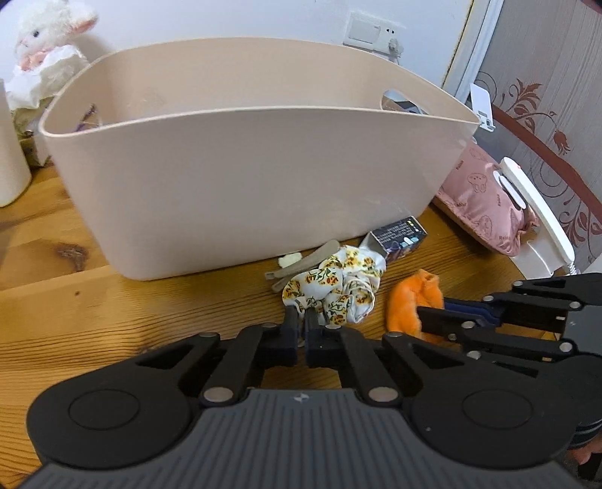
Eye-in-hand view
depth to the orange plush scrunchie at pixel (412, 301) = 167 millimetres
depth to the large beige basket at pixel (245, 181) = 123 millimetres
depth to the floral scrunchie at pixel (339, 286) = 161 millimetres
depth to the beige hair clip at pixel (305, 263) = 181 millimetres
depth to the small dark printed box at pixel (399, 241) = 200 millimetres
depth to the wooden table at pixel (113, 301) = 152 millimetres
